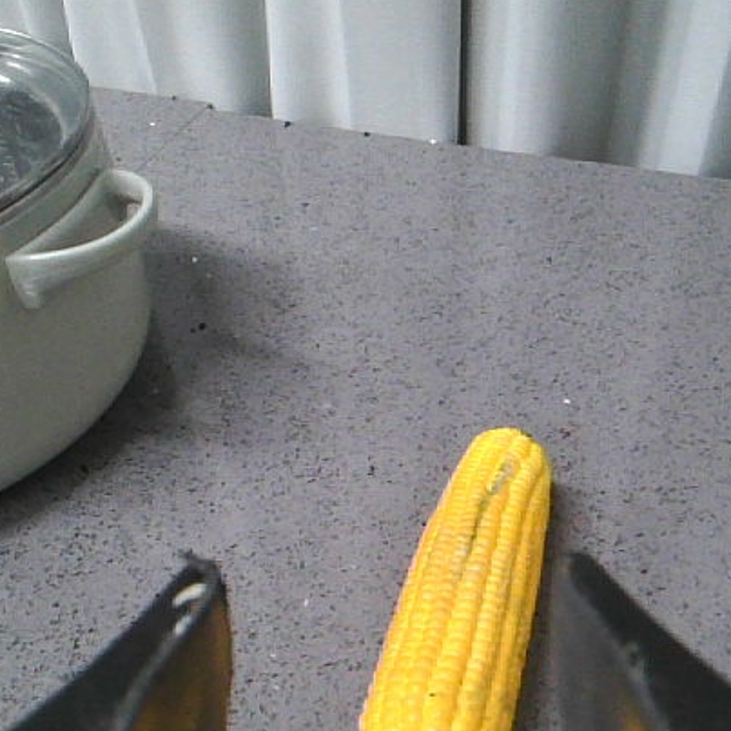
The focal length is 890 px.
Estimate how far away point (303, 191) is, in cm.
60.5
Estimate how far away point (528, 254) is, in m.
0.54
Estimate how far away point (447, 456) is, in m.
0.42
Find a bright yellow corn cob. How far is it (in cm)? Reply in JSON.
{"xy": [445, 686], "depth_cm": 27.9}
